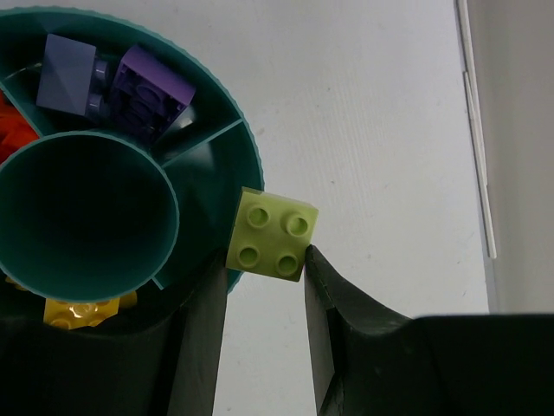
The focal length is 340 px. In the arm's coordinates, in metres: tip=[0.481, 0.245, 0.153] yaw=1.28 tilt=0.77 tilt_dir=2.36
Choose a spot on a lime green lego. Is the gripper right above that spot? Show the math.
Lime green lego: at (273, 224)
Spot straight below the gripper: (266, 254)
Error right in the picture ~ -0.001 m
Error up in the picture ~ 0.016 m
Picture right, in the arm's axes = (cos(yaw), sin(yaw)) = (cos(1.28), sin(1.28)) = (0.287, 0.958)
Picture up, in the arm's axes = (-sin(yaw), cos(yaw)) = (-0.958, 0.287)
Move = error right * picture right + error up * picture up = -0.001 * (0.287, 0.958) + 0.016 * (-0.958, 0.287) = (-0.016, 0.004) m
Goal = tip + move = (0.481, 0.245) + (-0.016, 0.004) = (0.465, 0.249) m
Length of the move = sqrt((-0.016)**2 + 0.004**2) = 0.016 m
Lined up (within 0.02 m)? 0.016 < 0.02, so yes
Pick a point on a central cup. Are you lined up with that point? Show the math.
Central cup: at (89, 210)
Spot straight below the gripper: (266, 254)
Error right in the picture ~ -0.073 m
Error up in the picture ~ 0.013 m
Picture right, in the arm's axes = (cos(yaw), sin(yaw)) = (cos(1.28), sin(1.28)) = (0.287, 0.958)
Picture up, in the arm's axes = (-sin(yaw), cos(yaw)) = (-0.958, 0.287)
Move = error right * picture right + error up * picture up = -0.073 * (0.287, 0.958) + 0.013 * (-0.958, 0.287) = (-0.033, -0.066) m
Goal = tip + move = (0.481, 0.245) + (-0.033, -0.066) = (0.448, 0.179) m
Length of the move = sqrt((-0.033)**2 + (-0.066)**2) = 0.074 m
Lined up (within 0.02 m)? 0.074 >= 0.02, so no
